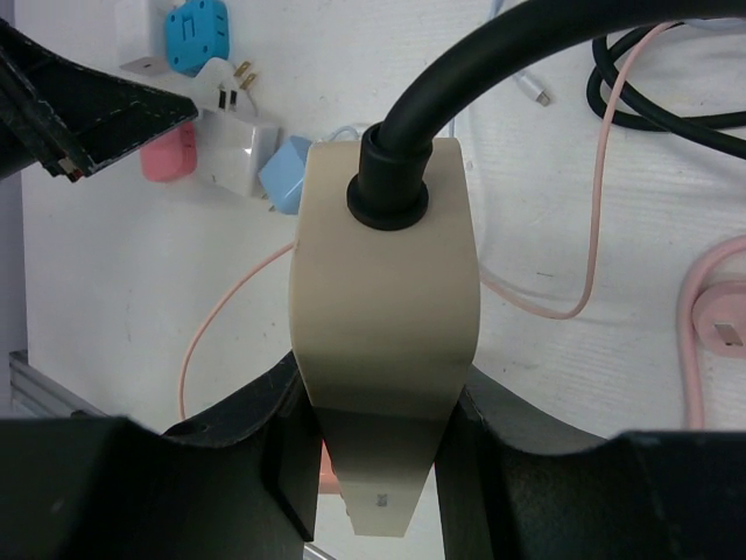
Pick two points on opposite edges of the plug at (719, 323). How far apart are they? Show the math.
True size ≈ 3.4 cm
Opposite edges: (719, 284), (719, 354)
Size in pixels = 354 - 284 = 70 px
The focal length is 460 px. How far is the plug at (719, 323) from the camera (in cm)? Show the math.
Distance from the camera = focal length * true size / size in pixels = 460 * 3.4 / 70 = 22.3 cm
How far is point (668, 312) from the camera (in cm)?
24.4
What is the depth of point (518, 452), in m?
0.061
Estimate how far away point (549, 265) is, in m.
0.273
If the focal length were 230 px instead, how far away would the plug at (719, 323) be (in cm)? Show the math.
Distance from the camera = focal length * true size / size in pixels = 230 * 3.4 / 70 = 11.2 cm
